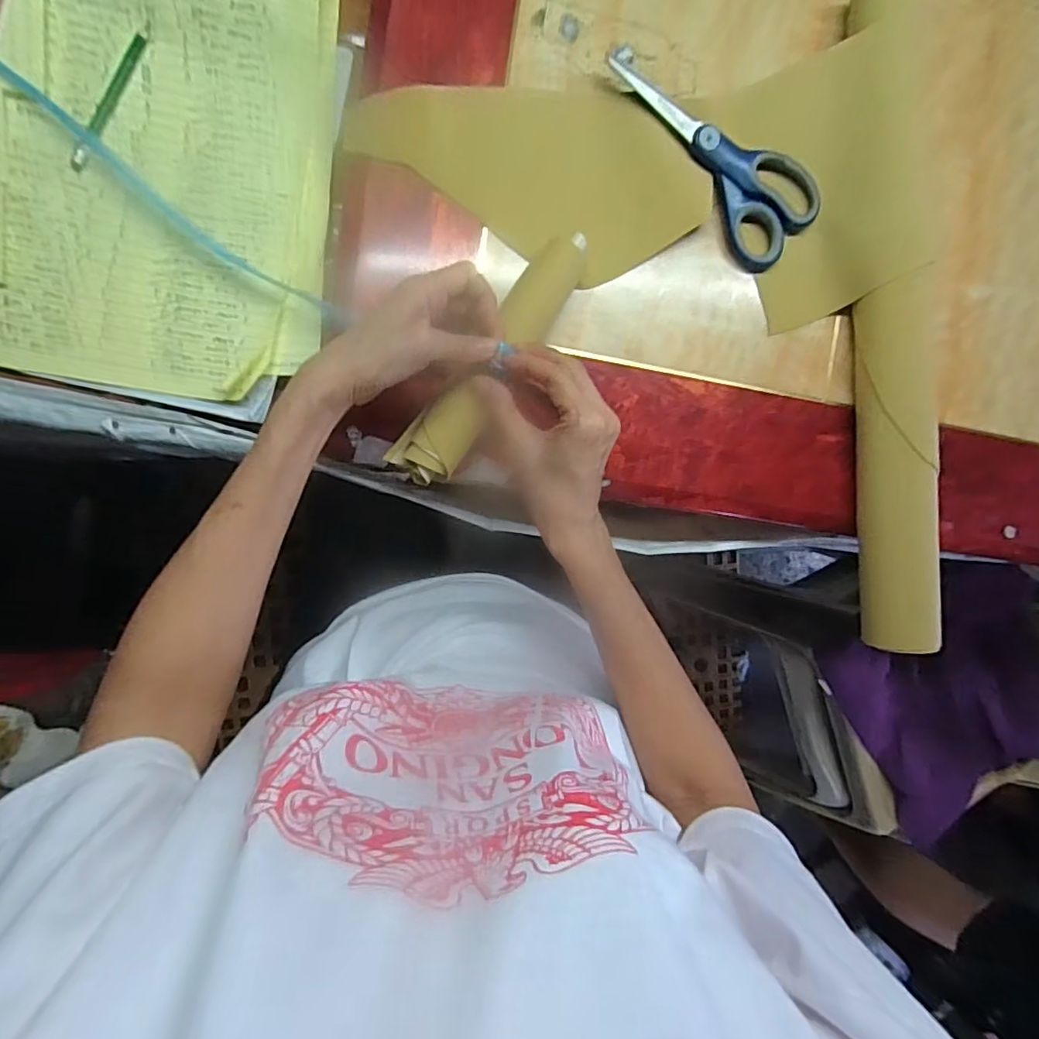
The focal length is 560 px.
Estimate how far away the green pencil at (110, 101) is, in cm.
40.6
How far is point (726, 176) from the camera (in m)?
0.412
